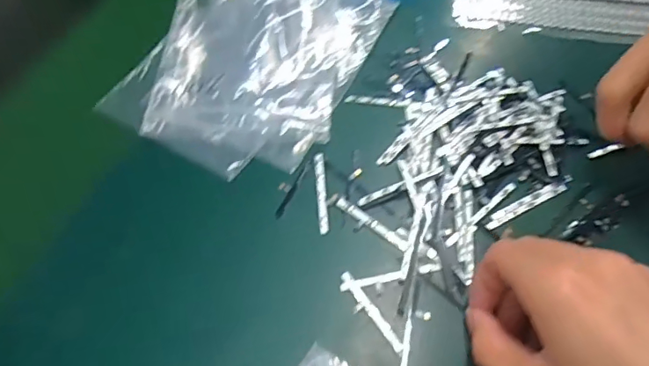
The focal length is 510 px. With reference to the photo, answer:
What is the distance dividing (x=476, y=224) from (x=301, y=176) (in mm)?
116

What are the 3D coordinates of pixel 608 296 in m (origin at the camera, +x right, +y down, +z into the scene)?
(0.115, 0.046, 0.207)

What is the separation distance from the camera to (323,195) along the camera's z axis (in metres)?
0.333

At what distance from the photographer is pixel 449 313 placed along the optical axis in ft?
0.946

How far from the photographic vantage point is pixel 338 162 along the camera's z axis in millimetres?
347

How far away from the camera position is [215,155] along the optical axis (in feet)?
1.151

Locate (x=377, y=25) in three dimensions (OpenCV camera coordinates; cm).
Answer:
(4.3, -12.7, 41.0)

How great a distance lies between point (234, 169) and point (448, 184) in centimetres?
14.3

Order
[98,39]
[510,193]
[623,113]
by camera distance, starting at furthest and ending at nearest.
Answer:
[98,39], [510,193], [623,113]

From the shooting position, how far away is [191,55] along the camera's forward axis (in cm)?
38.9

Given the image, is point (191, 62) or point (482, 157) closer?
point (482, 157)

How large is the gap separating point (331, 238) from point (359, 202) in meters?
0.030

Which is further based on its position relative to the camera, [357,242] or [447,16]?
[447,16]

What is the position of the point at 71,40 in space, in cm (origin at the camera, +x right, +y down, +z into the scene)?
(-25.3, -14.3, 51.0)

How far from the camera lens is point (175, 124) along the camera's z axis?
359 mm

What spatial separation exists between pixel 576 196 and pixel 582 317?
0.135m

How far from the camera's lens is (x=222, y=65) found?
38.4 centimetres

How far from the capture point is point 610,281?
211mm

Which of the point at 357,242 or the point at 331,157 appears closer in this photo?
the point at 357,242

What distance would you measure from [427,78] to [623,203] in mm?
156

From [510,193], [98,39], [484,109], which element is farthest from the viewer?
[98,39]

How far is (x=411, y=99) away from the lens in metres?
0.374

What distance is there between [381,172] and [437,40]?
135mm
